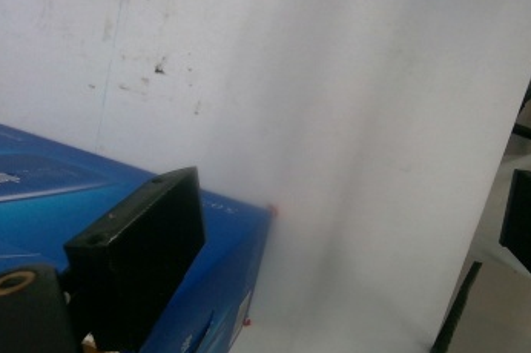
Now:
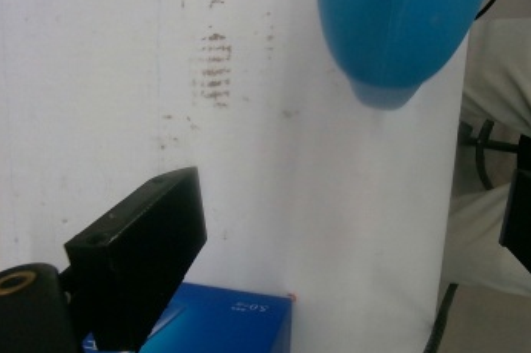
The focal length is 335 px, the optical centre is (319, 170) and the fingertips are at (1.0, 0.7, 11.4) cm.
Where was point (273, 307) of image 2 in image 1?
[245, 214]
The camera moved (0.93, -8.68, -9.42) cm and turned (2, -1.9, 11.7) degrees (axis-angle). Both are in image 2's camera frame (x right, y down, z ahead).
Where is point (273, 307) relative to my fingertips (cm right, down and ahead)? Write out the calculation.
Match in image 1: (245, 214)
Lens distortion: small
With the camera's turn undone = (245, 214) rotated by (-2, 1.9, -11.7) degrees = (268, 239)
Shift in y = 239 - 307 = -68 px
Pixels from centre = 239 - 170 = 69 px
Depth = (focal length * move down - pixels from centre * move ahead) / shift = (335 * (-8.68) - 69 * (-9.42)) / (-68) = (-2907.8 - (-649.98)) / (-68) = -2257.82 / (-68) = 33.2 cm
Right of the camera = (x - centre x) * depth / focal length = (273 - 319) * 33.2 / 335 = -4.6 cm
Down from the camera = (y - centre y) * depth / focal length = (307 - 170) * 33.2 / 335 = 13.6 cm
Offset = (right, down, depth) - fingertips = (-4.6, 13.6, 33.2) - (1.0, 0.7, 11.4) = (-5.6, 12.9, 21.8) cm
Between the fingers? no
